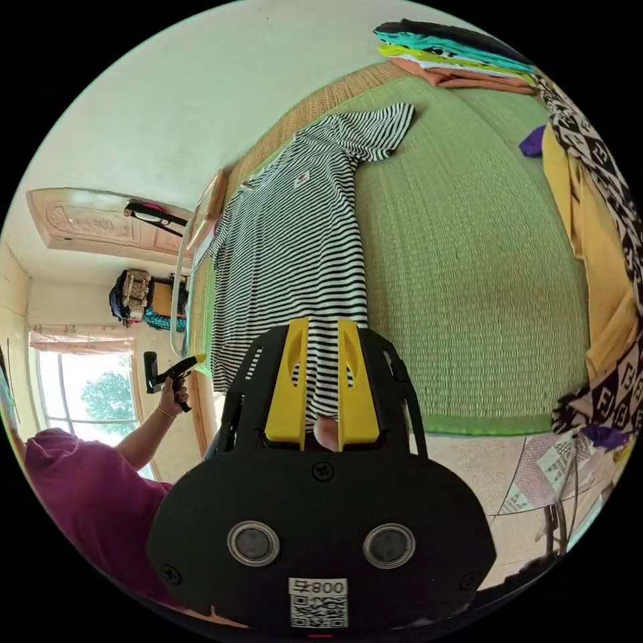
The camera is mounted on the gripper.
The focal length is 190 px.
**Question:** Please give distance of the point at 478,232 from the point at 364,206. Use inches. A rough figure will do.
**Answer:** approx. 6 in

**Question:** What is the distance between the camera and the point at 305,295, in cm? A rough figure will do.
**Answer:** approx. 29 cm

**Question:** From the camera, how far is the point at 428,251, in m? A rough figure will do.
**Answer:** approx. 0.18 m

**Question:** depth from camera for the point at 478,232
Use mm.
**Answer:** approx. 143 mm

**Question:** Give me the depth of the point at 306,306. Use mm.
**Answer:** approx. 279 mm

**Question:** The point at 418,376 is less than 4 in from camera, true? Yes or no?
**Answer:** no

